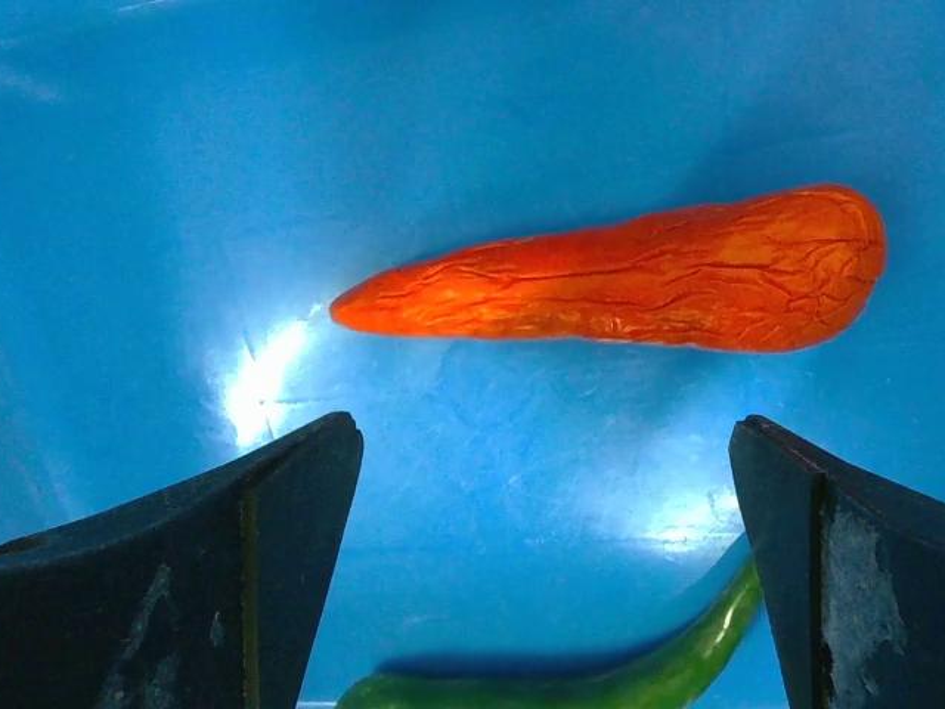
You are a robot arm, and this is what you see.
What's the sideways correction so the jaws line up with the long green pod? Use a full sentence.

Centering the tool tip on the long green pod calls for a sideways translation of 0.035 meters right.

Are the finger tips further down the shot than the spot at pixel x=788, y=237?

Yes.

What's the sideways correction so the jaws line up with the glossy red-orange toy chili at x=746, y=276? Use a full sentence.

Centering the tool tip on the glossy red-orange toy chili calls for a sideways translation of 0.045 meters right.

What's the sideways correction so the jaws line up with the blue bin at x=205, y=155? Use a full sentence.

Centering the tool tip on the blue bin calls for a sideways translation of 0.100 meters left.

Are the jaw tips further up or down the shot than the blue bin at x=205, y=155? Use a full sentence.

In the shot, the jaw tips appear further down.

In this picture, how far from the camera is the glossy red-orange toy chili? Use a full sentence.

The glossy red-orange toy chili sits 0.143 meters from the camera.

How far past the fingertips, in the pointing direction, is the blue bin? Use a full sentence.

The gripper's remaining advance to be level with the blue bin is 0.080 meters.

